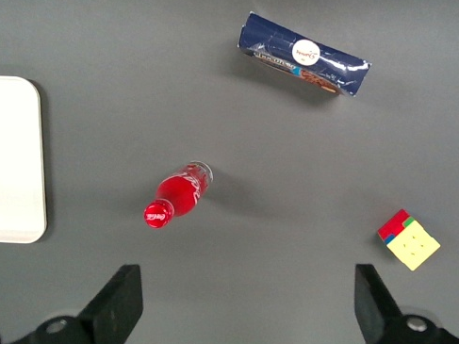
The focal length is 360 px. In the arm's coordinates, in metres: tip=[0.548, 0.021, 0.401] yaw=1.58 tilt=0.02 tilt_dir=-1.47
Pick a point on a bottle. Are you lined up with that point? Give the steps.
Bottle: at (176, 196)
Spot straight below the gripper: (266, 146)
Offset right in the image ~ -0.107 m
Offset up in the image ~ -0.042 m
Image right, in the arm's axes = (cos(yaw), sin(yaw)) = (cos(1.58), sin(1.58)) = (-0.009, 1.000)
Image up, in the arm's axes = (-sin(yaw), cos(yaw)) = (-1.000, -0.009)
Move = offset right * image right + offset up * image up = -0.107 * (-0.009, 1.000) + (-0.042) * (-1.000, -0.009) = (0.043, -0.107) m
New position = tip + move = (0.548, 0.021) + (0.043, -0.107) = (0.591, -0.086) m
Distance to move = sqrt(0.043**2 + (-0.107)**2) = 0.115 m
Lined up (within 0.02 m)? 0.115 >= 0.02, so no
